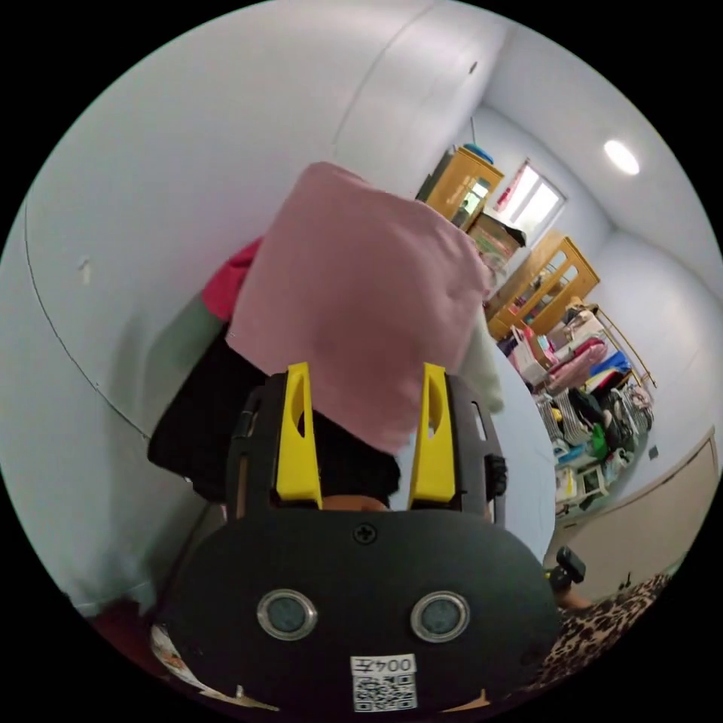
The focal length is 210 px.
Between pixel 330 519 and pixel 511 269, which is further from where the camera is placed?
pixel 511 269

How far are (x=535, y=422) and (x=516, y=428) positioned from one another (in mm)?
212

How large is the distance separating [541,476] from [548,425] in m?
1.052

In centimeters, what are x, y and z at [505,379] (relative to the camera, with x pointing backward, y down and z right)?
(-73.7, 4.5, 55.9)

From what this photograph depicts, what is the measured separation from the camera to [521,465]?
1.684 ft

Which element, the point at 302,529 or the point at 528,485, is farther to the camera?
the point at 528,485

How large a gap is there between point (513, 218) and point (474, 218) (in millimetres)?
895

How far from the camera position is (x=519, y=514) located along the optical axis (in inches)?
16.23

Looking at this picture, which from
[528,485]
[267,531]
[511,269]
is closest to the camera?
[267,531]

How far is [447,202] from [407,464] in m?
2.699

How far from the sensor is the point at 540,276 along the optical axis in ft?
7.301

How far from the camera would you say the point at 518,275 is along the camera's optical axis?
238.2cm

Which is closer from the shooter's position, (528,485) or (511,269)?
(528,485)

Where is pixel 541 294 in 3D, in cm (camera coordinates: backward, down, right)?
(-224.1, -101.9, 244.2)

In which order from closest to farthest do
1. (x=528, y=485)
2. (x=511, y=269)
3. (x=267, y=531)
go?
(x=267, y=531)
(x=528, y=485)
(x=511, y=269)

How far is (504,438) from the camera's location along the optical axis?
550 millimetres

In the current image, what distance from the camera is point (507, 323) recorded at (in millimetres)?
2603

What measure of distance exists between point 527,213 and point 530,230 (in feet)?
0.812

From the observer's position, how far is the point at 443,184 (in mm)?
1736

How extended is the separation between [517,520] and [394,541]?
65.4 centimetres

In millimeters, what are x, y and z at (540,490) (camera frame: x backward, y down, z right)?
(-491, 405, 584)

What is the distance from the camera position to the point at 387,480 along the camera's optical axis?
35.2 cm

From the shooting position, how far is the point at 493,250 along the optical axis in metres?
2.022
